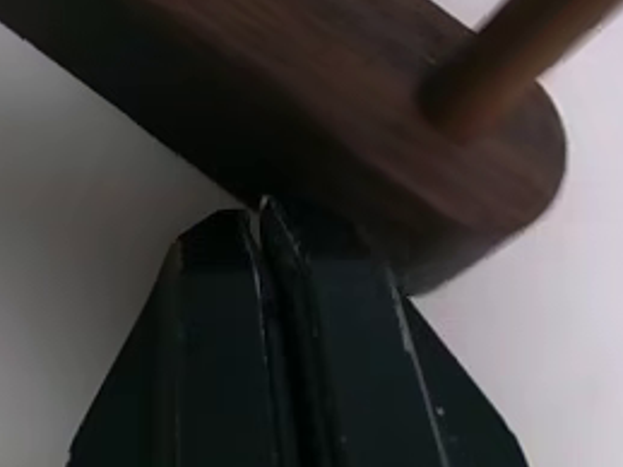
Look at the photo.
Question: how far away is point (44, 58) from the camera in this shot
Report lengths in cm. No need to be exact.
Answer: Roughly 11 cm.

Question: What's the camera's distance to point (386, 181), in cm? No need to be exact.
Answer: Roughly 9 cm.

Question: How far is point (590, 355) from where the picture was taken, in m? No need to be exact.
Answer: Roughly 0.12 m.

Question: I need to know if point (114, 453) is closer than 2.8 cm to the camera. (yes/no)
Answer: No.

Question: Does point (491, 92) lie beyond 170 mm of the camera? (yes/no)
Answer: No.

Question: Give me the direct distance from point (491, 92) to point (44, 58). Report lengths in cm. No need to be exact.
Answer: Roughly 5 cm.

